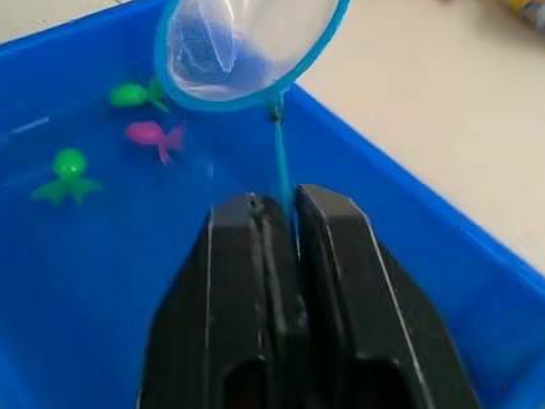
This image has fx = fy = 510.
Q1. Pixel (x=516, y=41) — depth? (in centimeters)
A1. About 44.6 cm.

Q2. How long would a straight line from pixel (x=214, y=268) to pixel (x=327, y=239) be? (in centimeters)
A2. About 1.6 cm.

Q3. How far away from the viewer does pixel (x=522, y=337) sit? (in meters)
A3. About 0.218 m.

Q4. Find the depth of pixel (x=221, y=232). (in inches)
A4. About 2.9 in.

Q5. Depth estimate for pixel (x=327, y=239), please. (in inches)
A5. About 2.8 in.

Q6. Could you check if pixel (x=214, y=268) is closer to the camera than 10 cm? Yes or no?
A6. Yes.

